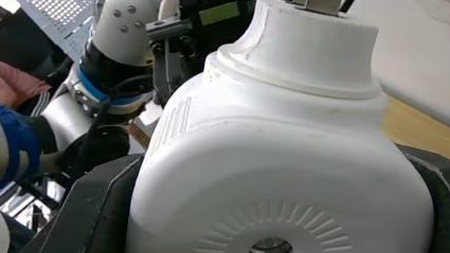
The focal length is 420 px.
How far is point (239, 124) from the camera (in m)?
0.069
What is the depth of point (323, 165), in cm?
6.9
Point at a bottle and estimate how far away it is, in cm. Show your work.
Position in the image: (277, 237)
Edge pixels: (146, 159), (431, 228)
Apparent span = sqrt((431 - 146)^2 + (228 - 159)^2) = 293 px
Actual span ≈ 5.4 cm
Distance = focal length * actual span / apparent span = 420 * 5.4 / 293 = 7.7 cm
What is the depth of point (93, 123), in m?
0.349
